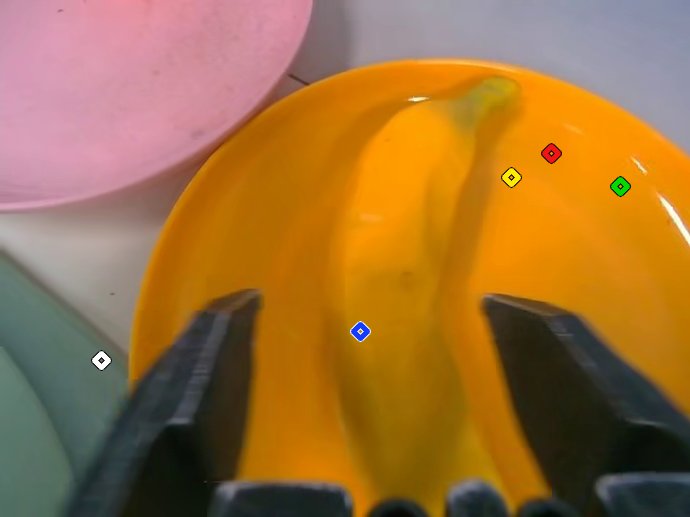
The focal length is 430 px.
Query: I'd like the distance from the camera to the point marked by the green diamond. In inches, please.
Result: Roughly 7 in from the viewpoint.
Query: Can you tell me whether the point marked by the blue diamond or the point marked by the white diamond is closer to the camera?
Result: The point marked by the blue diamond, by the look of it.
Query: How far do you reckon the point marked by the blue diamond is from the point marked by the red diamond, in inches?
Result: Around 5 in.
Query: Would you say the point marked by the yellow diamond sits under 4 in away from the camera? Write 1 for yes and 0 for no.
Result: 0
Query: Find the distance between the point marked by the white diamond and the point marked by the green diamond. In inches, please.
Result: Looks like 8 in.
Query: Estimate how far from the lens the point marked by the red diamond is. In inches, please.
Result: Estimated at 7 in.
